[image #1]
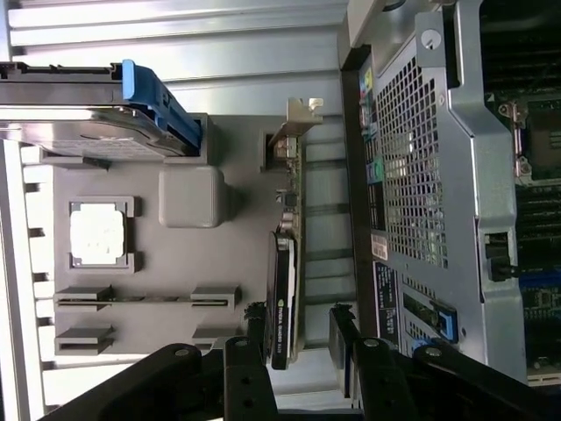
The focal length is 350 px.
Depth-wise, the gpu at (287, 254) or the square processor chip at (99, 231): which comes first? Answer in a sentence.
Of the gpu at (287, 254) and the square processor chip at (99, 231), the camera is closer to the gpu.
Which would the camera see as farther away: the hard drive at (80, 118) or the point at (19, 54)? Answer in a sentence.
Of the two, the hard drive at (80, 118) and the point at (19, 54), the farther is the point at (19, 54).
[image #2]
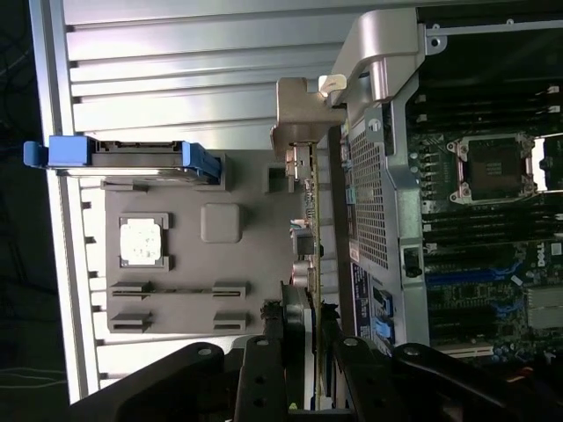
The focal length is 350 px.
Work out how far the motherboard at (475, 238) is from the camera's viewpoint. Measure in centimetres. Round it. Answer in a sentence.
The motherboard at (475, 238) appears at a camera distance of 38 centimeters.
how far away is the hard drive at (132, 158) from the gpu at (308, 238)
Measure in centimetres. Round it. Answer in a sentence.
From the gpu at (308, 238) to the hard drive at (132, 158) it is 15 centimeters.
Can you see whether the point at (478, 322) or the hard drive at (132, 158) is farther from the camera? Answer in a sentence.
Between the hard drive at (132, 158) and the point at (478, 322), the one that lies farther from the camera is the point at (478, 322).
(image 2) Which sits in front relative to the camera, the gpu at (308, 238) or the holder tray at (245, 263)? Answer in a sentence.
From the camera's viewpoint, the closer of the gpu at (308, 238) and the holder tray at (245, 263) is the gpu.
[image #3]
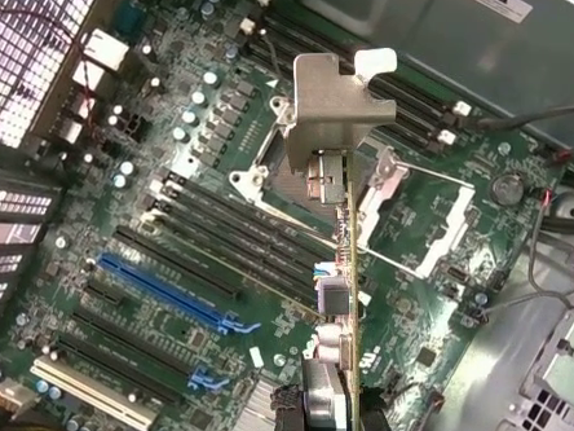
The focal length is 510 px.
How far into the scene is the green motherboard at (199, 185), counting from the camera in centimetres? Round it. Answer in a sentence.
The green motherboard at (199, 185) lies at roughly 34 centimeters from the camera.
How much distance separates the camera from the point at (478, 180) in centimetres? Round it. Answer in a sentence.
Along the camera's viewing axis, the point at (478, 180) is 34 centimeters out.
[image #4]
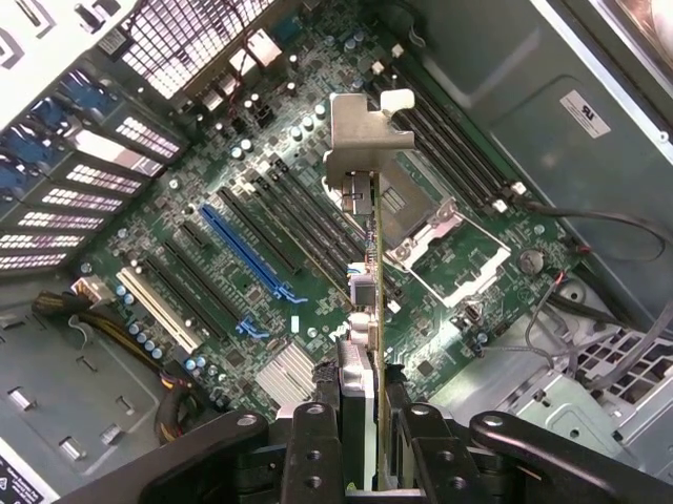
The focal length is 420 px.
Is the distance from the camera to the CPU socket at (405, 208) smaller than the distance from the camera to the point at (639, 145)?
No
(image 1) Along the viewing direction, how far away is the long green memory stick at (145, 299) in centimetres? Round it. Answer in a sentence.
The depth of the long green memory stick at (145, 299) is 28 centimeters.
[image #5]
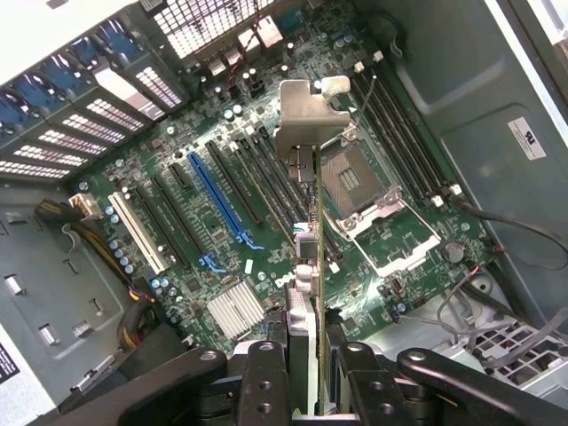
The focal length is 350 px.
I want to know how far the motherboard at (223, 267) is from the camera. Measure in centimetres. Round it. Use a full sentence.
The camera's distance to the motherboard at (223, 267) comes out to 34 centimeters.
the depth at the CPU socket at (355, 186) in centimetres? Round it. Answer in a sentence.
The distance between the lens and the CPU socket at (355, 186) is 34 centimeters.
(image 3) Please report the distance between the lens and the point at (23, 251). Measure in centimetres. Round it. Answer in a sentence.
The range from the camera to the point at (23, 251) is 33 centimeters.
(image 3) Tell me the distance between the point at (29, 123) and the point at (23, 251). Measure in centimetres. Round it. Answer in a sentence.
A string stretched from the point at (29, 123) to the point at (23, 251) would measure 8 centimeters.
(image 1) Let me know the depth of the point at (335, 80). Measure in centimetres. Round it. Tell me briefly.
The point at (335, 80) is at a depth of 30 centimeters.
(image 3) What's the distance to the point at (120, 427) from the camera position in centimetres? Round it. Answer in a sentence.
Judging by eye, the point at (120, 427) is 33 centimeters from the camera.
